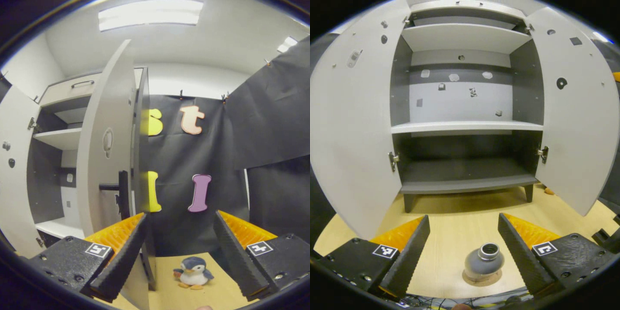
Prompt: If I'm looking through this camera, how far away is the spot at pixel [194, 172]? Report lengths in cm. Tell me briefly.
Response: The spot at pixel [194, 172] sits about 85.5cm away.

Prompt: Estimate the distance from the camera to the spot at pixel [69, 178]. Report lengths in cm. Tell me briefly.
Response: About 66.6cm.

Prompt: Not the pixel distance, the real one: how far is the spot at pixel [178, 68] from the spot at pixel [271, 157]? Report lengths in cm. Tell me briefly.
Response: It comes to 143.3cm.

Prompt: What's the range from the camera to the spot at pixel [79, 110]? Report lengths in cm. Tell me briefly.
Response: 57.7cm.

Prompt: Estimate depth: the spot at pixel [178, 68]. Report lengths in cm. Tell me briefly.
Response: Depth: 130.0cm.

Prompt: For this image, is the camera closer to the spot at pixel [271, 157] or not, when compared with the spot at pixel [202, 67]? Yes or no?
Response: yes

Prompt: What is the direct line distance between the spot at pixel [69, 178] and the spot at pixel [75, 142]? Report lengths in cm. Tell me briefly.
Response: Just about 26.3cm.

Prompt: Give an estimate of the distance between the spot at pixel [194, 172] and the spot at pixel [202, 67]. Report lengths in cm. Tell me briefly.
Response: Looks like 146.2cm.

